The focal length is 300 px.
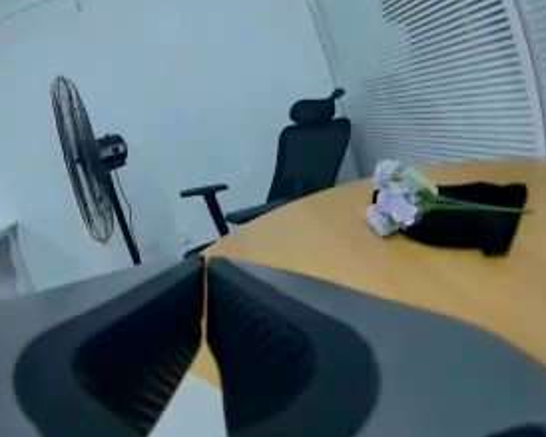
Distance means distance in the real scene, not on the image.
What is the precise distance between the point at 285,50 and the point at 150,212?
1.33 m

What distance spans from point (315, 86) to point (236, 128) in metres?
0.56

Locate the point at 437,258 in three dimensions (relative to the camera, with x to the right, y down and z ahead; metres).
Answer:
(0.280, 0.080, 0.524)

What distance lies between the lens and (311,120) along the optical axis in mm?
1433

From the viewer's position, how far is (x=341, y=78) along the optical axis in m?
1.52

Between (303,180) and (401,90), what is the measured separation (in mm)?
582

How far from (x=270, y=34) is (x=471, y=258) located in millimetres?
1631

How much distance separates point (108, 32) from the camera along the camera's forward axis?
4.545 feet

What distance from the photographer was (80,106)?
1.07 m

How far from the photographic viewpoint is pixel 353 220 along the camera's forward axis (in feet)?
2.43

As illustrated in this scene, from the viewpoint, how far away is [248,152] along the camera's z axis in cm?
180.3

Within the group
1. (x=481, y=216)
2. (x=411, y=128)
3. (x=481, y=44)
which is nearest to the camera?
(x=481, y=216)

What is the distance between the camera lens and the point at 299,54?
1.64 metres

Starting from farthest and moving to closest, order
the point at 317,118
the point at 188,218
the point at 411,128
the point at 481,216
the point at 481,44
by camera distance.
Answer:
the point at 188,218, the point at 317,118, the point at 411,128, the point at 481,44, the point at 481,216

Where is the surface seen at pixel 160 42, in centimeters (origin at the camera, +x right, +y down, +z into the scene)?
(-66.5, -102.2, 147.7)

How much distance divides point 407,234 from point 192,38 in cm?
159.1

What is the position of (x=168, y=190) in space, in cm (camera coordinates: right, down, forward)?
(-64.1, -15.0, 179.6)

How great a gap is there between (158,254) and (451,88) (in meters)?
1.82

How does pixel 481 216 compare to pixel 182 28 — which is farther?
pixel 182 28

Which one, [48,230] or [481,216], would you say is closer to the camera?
[481,216]

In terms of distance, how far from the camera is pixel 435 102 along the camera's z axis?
978mm

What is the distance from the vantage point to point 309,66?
166.2 centimetres

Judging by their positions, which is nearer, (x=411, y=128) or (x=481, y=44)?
(x=481, y=44)
